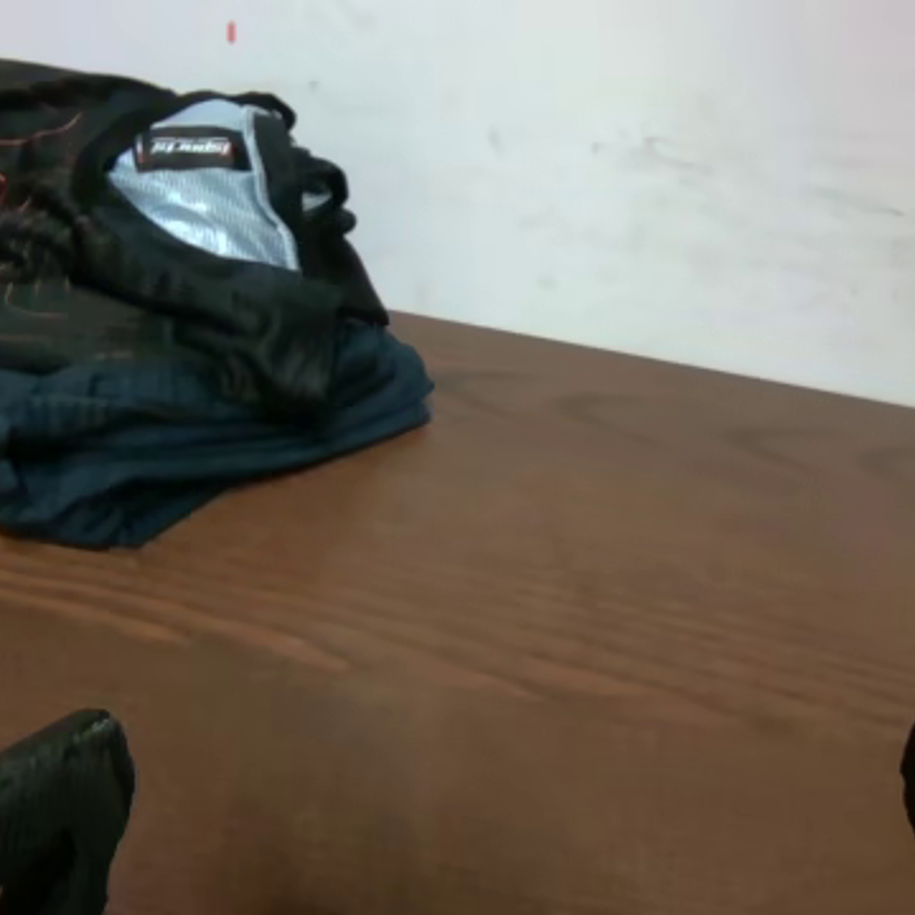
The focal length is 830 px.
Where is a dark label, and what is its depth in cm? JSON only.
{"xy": [174, 148], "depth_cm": 39.7}
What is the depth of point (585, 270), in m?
0.60
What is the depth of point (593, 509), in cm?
43.9
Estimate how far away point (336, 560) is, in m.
0.37
